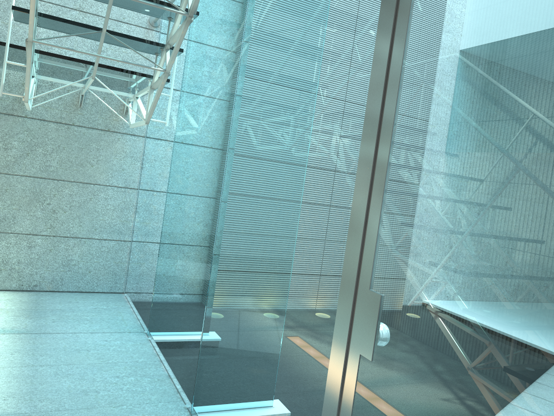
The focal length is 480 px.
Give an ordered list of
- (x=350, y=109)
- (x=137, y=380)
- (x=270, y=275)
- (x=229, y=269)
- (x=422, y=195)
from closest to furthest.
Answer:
1. (x=422, y=195)
2. (x=350, y=109)
3. (x=270, y=275)
4. (x=229, y=269)
5. (x=137, y=380)

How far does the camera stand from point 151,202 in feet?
10.4

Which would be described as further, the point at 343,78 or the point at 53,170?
the point at 53,170

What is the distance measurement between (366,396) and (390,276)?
0.26m

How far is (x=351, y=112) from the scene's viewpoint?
1.20m

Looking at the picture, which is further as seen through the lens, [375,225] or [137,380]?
[137,380]

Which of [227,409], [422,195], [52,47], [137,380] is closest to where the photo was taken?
[422,195]

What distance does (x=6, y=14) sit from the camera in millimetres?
3210

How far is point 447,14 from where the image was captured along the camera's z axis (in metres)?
0.94

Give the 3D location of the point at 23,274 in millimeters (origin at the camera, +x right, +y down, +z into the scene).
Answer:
(-1785, 588, 3377)

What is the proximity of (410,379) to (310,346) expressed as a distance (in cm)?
38

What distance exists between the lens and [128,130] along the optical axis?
3.61 metres

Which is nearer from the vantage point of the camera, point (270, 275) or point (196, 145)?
point (270, 275)

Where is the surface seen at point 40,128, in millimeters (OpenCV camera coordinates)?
(-1655, -442, 3352)

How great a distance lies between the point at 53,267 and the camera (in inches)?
136

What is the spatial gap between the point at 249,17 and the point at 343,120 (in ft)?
3.02

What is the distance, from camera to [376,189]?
1066 mm

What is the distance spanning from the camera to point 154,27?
363 cm

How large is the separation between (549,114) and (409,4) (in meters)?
0.45

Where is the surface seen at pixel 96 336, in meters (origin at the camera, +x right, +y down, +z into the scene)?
(-1.03, 0.82, 2.73)

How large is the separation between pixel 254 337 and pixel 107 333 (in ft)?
5.23

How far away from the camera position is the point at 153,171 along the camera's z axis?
3.23m

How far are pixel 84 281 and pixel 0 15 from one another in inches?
75.7
